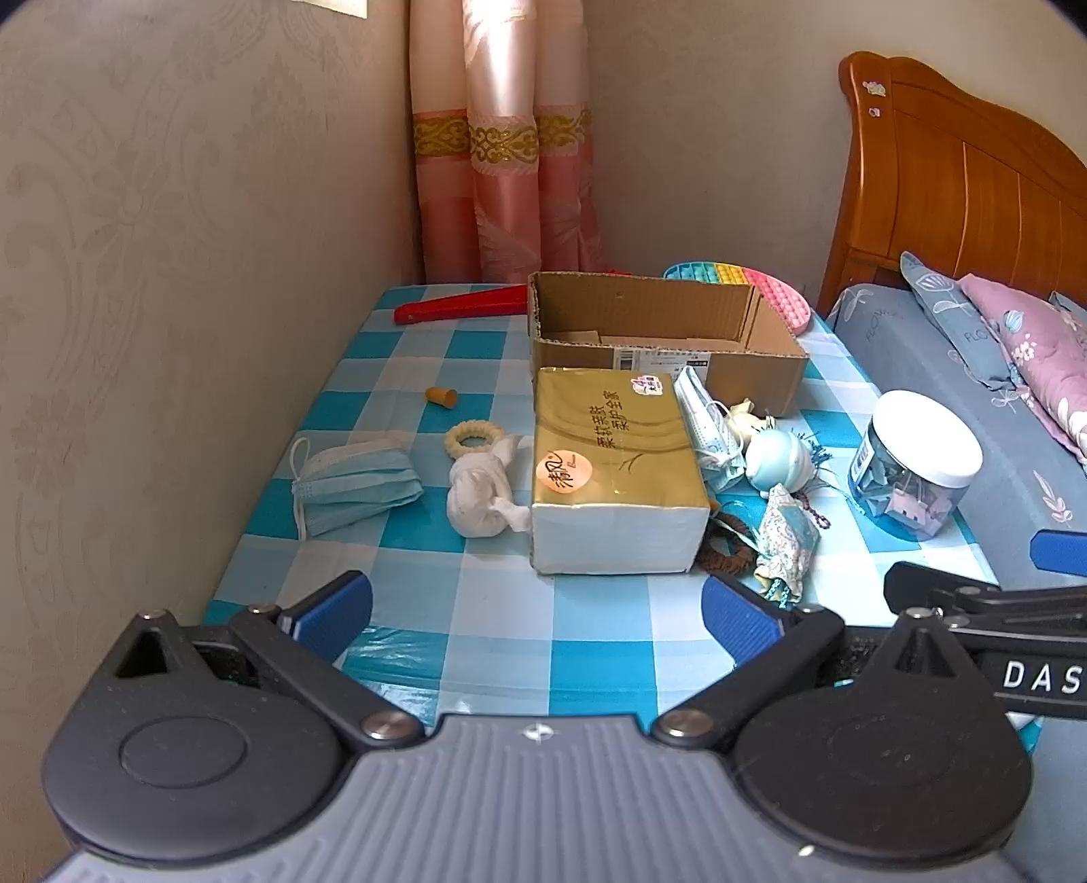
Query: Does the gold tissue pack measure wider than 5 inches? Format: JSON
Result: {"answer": false}
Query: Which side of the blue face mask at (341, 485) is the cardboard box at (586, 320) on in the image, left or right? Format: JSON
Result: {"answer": "right"}
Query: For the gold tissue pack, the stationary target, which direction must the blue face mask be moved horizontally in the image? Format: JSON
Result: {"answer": "right"}
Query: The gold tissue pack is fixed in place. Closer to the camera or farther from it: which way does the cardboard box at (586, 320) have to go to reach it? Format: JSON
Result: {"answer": "closer"}
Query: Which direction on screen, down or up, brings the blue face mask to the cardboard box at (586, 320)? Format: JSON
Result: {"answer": "up"}
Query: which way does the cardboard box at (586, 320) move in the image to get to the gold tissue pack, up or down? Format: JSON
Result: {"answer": "down"}
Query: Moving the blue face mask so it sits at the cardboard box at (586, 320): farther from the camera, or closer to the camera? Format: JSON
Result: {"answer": "farther"}
